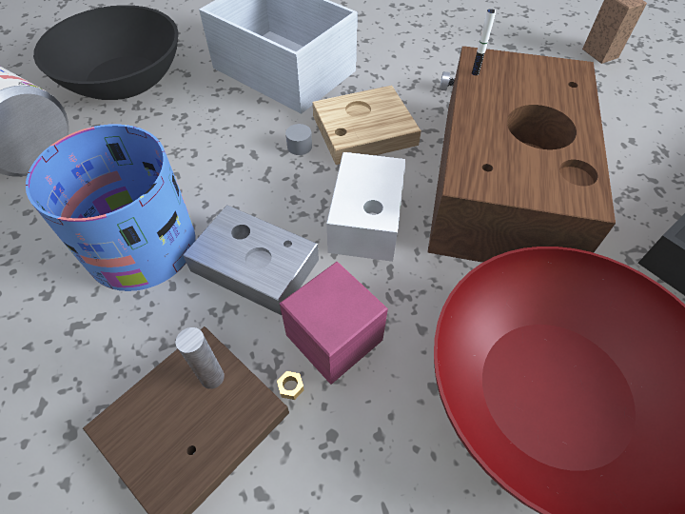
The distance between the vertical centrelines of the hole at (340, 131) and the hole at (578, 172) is 164 mm.
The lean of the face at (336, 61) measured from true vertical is 0°.
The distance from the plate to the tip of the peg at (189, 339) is 47 mm.
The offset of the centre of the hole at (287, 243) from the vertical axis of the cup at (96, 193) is 101 mm.
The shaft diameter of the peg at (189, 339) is 13 mm.
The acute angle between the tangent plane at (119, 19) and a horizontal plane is 64°.
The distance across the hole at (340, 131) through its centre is 9 mm.
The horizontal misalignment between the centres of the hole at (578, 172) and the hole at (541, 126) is 43 mm.
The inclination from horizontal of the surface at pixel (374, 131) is 0°.
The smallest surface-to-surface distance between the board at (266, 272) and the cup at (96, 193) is 6 mm.
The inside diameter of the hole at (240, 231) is 12 mm.
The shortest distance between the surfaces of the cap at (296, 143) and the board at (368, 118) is 11 mm.
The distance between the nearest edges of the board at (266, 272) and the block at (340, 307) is 13 mm.
